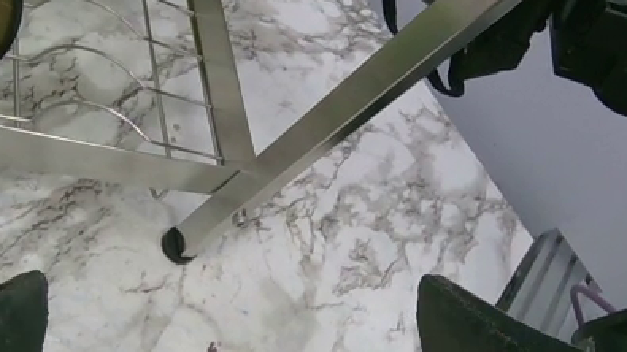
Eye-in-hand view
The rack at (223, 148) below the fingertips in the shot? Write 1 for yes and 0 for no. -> 0
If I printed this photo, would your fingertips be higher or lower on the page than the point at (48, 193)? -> lower
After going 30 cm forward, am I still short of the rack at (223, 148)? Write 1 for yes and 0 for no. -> 0
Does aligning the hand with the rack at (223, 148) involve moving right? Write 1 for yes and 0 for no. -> 0
